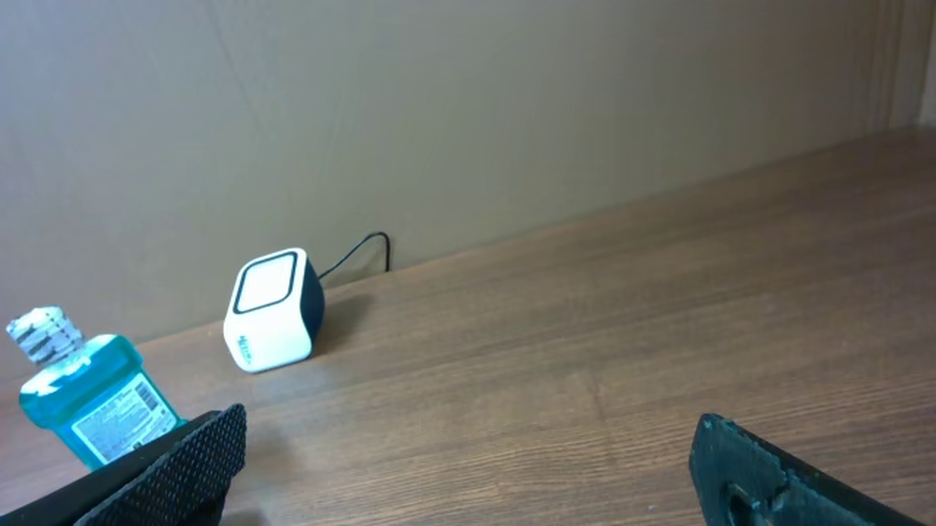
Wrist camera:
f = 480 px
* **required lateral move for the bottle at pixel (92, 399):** left
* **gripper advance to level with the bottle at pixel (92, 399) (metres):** 0.198
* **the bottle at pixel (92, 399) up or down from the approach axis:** down
